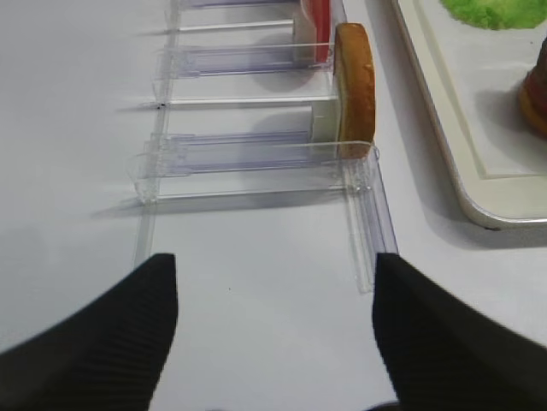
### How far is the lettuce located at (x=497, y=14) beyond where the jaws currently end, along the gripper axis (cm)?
34.1 cm

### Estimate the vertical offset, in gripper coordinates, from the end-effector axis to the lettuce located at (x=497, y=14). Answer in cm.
7.5 cm up

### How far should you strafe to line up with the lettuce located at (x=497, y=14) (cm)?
22.0 cm to the right

